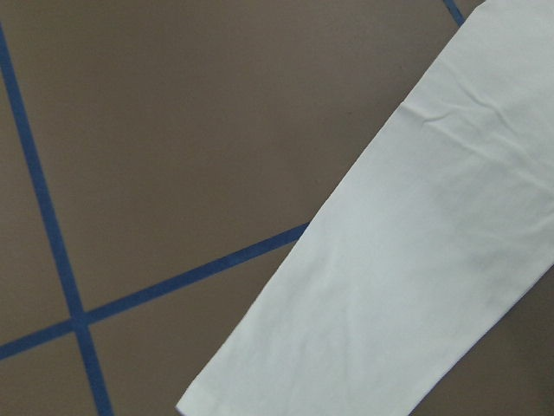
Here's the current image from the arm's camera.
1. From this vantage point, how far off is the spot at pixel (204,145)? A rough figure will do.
0.33 metres.
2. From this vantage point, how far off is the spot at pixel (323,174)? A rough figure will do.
0.34 metres.
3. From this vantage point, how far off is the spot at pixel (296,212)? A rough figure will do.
0.33 metres.
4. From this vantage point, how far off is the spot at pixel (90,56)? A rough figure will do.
0.35 metres.
